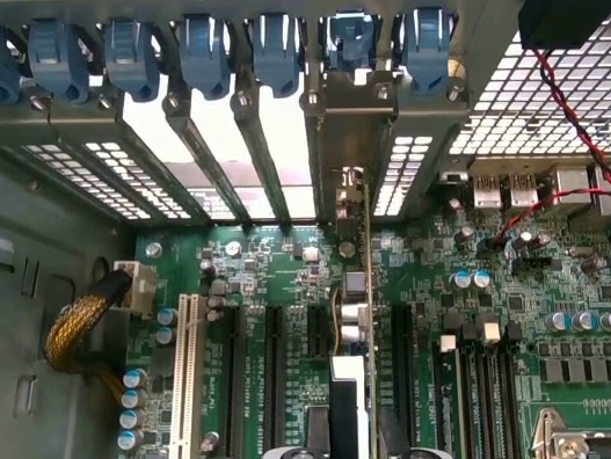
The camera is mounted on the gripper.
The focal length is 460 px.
Range to point [193, 169], in metres? A rough figure will do. 0.18
I'd like to know which is nearer the camera: point [423, 17] or point [161, 401]. point [423, 17]
Point [35, 177]: how much farther than point [545, 30], in metres? A rough figure will do. 0.06
Range to point [558, 427], in metres? A rough figure will do. 0.20
What's the distance from my viewpoint to point [337, 227], in metres? A rough figure will do. 0.22
need distance point [35, 177] to point [545, 30]
Report lengths in metres. A rough figure will do. 0.17
What distance is there between point [193, 169] and point [337, 227], in metres? A rough figure will do. 0.07
